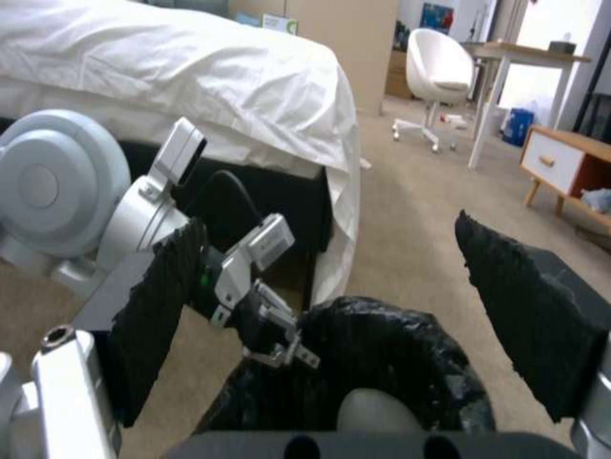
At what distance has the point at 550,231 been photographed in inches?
68.15

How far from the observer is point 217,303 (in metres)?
0.29

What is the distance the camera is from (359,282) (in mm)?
1083

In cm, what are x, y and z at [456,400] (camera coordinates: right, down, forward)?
(10.5, 9.0, 21.6)

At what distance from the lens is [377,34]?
11.720 ft

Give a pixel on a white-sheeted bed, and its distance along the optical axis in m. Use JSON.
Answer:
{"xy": [191, 83], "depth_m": 0.691}

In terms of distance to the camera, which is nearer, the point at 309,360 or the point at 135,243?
the point at 135,243

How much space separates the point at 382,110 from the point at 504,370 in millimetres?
3642

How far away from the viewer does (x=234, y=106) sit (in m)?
0.70

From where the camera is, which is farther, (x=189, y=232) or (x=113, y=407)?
(x=189, y=232)

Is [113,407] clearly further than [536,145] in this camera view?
No

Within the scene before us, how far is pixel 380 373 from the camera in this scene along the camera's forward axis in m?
0.29

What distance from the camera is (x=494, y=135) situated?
3.90 m

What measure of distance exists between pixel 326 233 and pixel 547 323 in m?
0.71

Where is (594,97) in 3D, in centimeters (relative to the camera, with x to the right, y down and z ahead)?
(294.6, -99.3, 317.7)

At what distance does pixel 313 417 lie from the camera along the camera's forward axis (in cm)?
33.8

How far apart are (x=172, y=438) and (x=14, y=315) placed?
1.656ft

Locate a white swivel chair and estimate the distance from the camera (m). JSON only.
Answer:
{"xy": [439, 71], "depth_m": 2.809}

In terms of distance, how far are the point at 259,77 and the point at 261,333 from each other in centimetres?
53.6
